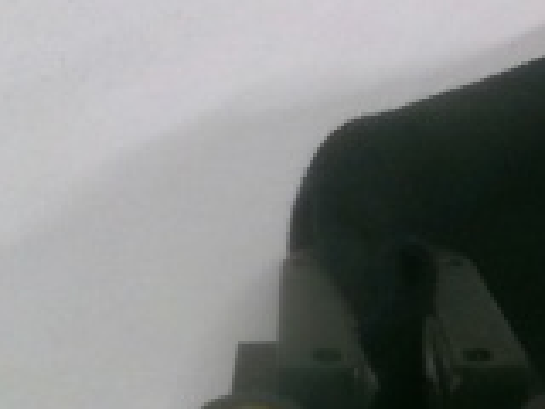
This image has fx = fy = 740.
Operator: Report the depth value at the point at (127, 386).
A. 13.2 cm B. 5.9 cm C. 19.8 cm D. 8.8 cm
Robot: A
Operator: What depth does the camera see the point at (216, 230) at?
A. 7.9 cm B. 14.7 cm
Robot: B
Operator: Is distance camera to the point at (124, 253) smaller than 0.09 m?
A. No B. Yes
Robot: A
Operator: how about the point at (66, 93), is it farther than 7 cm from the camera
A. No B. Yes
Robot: B
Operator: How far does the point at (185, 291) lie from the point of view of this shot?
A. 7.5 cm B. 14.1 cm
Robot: B
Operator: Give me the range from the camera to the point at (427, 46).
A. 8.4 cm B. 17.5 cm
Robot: B
